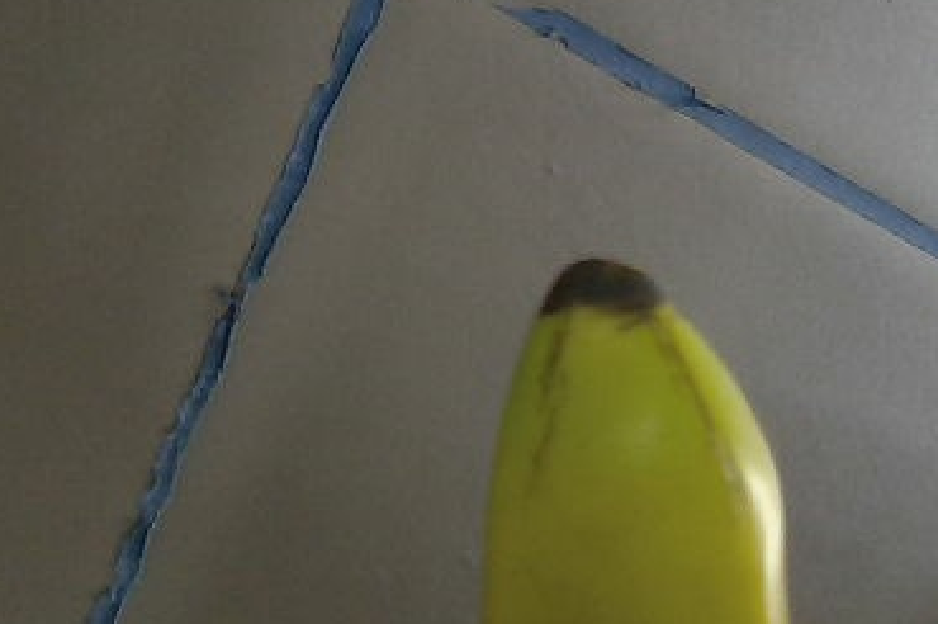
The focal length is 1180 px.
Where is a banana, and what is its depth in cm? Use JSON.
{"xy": [635, 523], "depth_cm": 14.8}
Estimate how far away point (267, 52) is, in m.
0.312
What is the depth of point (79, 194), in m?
0.290
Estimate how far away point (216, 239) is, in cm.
31.2
